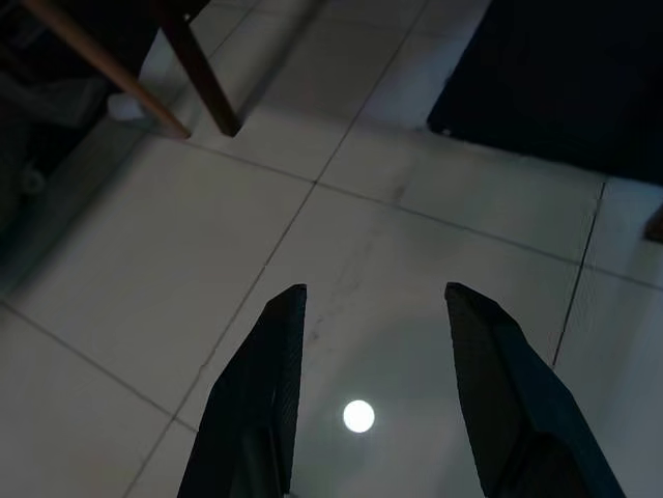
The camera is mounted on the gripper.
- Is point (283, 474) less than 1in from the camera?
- No.
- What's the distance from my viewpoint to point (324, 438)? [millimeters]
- That's 670mm.
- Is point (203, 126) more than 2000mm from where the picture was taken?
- No.
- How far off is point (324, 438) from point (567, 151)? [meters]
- It comes to 0.717m.
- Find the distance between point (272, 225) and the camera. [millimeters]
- Roughly 895mm from the viewpoint.
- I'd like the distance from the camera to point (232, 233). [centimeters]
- Somewhere near 90.6cm.
